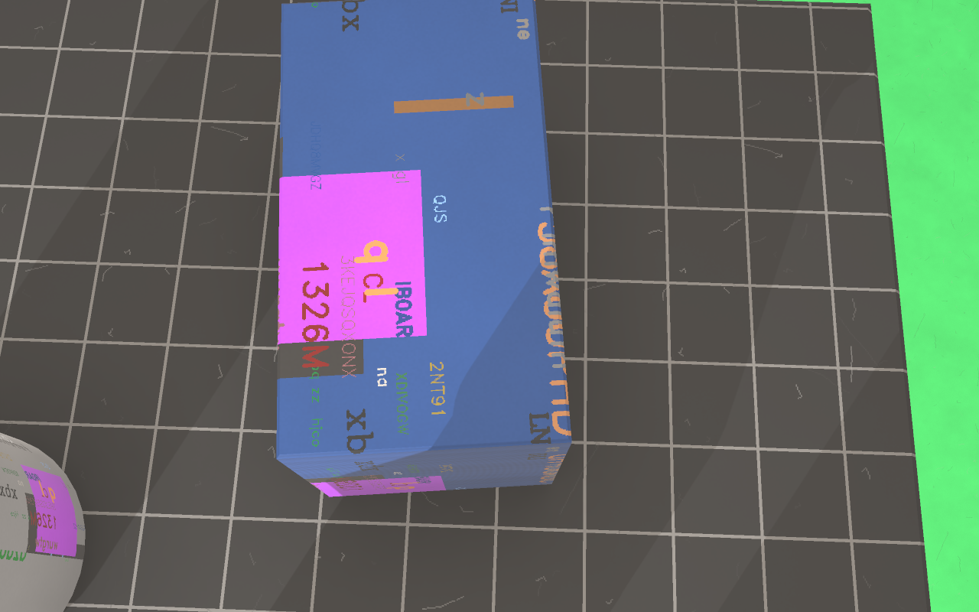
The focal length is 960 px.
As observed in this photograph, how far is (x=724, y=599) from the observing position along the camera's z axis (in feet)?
0.867

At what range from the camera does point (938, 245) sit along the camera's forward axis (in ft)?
3.552

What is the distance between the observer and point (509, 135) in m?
0.227

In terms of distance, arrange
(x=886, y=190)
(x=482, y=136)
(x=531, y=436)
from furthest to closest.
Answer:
(x=886, y=190) → (x=482, y=136) → (x=531, y=436)

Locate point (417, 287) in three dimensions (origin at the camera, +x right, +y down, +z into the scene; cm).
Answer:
(-1.6, -0.4, 21.5)

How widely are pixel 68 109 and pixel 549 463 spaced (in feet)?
0.651

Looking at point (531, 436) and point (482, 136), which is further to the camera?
point (482, 136)

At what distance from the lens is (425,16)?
237mm

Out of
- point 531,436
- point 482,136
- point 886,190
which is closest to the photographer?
point 531,436

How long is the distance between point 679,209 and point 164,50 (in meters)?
0.177

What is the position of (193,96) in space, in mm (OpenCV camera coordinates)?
(-97, -68, 312)

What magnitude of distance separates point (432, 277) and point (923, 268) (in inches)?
39.14

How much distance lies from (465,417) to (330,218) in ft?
0.184

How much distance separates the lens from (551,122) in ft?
1.014

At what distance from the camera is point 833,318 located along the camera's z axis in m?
0.289

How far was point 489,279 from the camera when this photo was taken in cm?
21.6

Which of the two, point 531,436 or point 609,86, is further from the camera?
point 609,86

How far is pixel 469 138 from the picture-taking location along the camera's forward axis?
0.227 m

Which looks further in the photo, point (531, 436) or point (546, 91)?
point (546, 91)

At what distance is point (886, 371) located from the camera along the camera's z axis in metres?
0.284

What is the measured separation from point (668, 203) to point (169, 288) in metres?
0.157

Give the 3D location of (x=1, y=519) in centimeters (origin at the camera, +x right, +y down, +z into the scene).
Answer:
(-11.2, 4.9, 21.8)

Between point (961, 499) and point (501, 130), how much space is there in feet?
3.096
